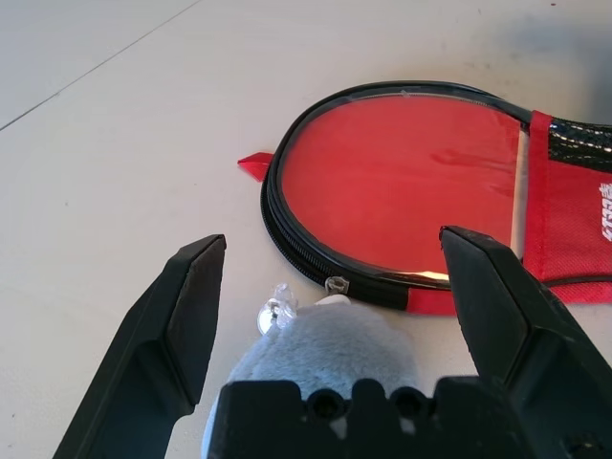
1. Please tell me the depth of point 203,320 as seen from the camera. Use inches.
Roughly 4.0 in.
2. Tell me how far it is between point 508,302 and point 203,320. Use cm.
About 7.6 cm apart.
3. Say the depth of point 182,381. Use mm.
86 mm from the camera.
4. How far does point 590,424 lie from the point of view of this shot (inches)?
Close to 2.5 in.
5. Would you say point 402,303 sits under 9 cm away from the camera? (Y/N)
N
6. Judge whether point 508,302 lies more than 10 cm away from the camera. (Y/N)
N
